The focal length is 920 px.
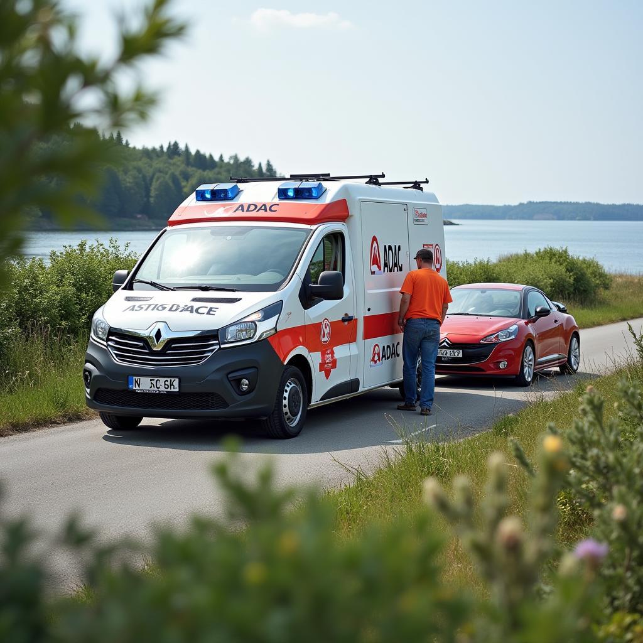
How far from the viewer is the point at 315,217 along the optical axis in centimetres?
1030

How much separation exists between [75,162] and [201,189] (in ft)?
31.8

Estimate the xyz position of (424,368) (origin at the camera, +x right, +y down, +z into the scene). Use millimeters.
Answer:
(1277, 590, 11383)

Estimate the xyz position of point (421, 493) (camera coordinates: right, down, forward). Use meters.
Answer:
(0.66, 1.13, 6.02)

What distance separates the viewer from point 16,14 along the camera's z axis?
61.4 inches

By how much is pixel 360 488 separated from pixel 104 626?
5.15 metres

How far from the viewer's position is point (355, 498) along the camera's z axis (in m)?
5.98

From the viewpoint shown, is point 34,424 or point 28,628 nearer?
point 28,628

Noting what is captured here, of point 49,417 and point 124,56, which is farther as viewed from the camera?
point 49,417

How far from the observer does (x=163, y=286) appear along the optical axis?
997 cm

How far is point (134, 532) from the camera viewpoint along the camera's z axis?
6.07m

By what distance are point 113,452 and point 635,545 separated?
7112mm

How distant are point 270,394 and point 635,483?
21.7ft

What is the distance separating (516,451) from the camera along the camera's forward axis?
3.22 meters

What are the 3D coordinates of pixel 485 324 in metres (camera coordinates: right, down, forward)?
(2.61, 0.06, 14.59)

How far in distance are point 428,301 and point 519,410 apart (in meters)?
1.92

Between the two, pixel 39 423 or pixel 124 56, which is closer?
pixel 124 56

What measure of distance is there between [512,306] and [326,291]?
649cm

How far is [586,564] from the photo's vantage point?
1643mm

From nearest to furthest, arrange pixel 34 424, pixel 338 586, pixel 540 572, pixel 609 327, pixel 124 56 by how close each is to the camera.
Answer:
pixel 338 586 < pixel 124 56 < pixel 540 572 < pixel 34 424 < pixel 609 327

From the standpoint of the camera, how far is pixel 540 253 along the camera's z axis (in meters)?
32.7

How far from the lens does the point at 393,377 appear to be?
11969mm

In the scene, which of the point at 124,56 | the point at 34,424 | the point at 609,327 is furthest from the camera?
the point at 609,327
